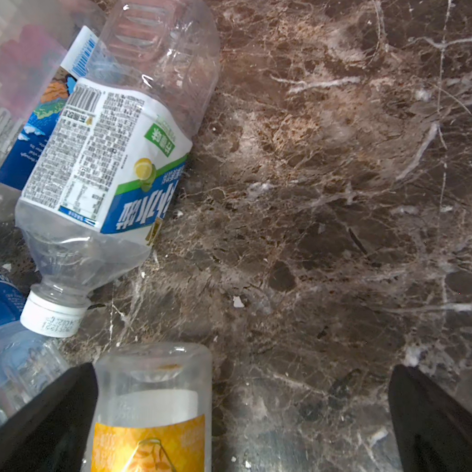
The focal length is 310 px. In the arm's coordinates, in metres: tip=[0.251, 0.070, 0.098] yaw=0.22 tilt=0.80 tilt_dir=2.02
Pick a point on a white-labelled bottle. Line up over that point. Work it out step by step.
White-labelled bottle: at (151, 418)
Where the gripper would land: (271, 350)
Error right in the image ≈ -0.046 m
Error up in the image ≈ -0.021 m
Image right, in the arm's axes = (cos(yaw), sin(yaw)) = (cos(0.22), sin(0.22)) = (0.976, 0.218)
Image up, in the arm's axes = (-sin(yaw), cos(yaw)) = (-0.218, 0.976)
Move = error right × image right + error up × image up = -0.046 × (0.976, 0.218) + (-0.021) × (-0.218, 0.976) = (-0.040, -0.031) m
Target = tip + move = (0.251, 0.070) + (-0.040, -0.031) = (0.211, 0.039) m
Length of the move = √((-0.040)² + (-0.031)²) = 0.051 m
Lined up to begin with (within 0.02 m)? 0.051 ≥ 0.02, so no
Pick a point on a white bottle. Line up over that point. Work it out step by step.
White bottle: at (96, 196)
Where the gripper would land: (271, 350)
Error right in the image ≈ -0.077 m
Error up in the image ≈ 0.073 m
Image right, in the arm's axes = (cos(yaw), sin(yaw)) = (cos(0.22), sin(0.22)) = (0.976, 0.218)
Image up, in the arm's axes = (-sin(yaw), cos(yaw)) = (-0.218, 0.976)
Move = error right × image right + error up × image up = -0.077 × (0.976, 0.218) + 0.073 × (-0.218, 0.976) = (-0.091, 0.054) m
Target = tip + move = (0.251, 0.070) + (-0.091, 0.054) = (0.160, 0.124) m
Length of the move = √((-0.091)² + 0.054²) = 0.106 m
Lined up to begin with (within 0.02 m)? 0.106 ≥ 0.02, so no
